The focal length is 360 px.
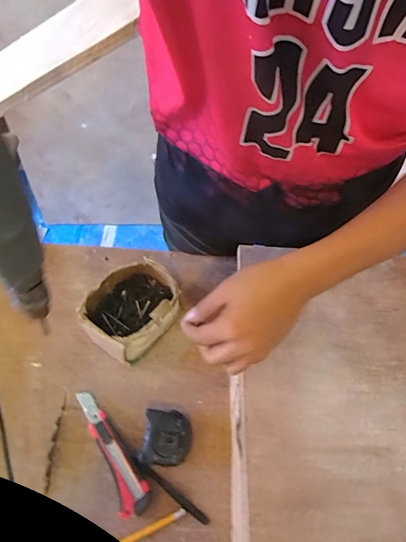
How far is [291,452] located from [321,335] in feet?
0.48

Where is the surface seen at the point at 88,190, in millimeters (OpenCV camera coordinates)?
(-429, -302, 1370)

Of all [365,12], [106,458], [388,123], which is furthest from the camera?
[106,458]

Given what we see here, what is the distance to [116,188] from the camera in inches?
55.02

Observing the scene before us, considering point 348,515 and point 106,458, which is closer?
point 348,515

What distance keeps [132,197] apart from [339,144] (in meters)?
1.19

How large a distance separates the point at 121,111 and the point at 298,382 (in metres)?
1.02

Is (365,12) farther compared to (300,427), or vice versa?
(300,427)

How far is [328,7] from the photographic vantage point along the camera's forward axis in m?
0.21

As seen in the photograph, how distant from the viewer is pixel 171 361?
0.57 m

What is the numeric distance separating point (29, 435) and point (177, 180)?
0.41 meters

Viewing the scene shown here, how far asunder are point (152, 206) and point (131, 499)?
1.15 metres

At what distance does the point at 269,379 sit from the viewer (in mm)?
456

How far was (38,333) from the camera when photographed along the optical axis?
22.39 inches

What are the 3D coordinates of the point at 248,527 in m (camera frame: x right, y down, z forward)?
(0.049, 0.271, 0.386)

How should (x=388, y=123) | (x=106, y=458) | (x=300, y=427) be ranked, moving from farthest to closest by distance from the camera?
(x=106, y=458) > (x=300, y=427) > (x=388, y=123)

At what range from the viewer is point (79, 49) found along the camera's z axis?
0.49 metres

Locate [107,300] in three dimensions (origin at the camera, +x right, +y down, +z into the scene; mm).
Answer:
(-148, 46, 566)

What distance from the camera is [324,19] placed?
0.703ft

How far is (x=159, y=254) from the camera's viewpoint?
0.64 meters

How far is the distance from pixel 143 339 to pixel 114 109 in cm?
88.5

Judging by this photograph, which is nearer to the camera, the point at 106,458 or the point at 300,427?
the point at 300,427

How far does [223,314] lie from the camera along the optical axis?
379 mm
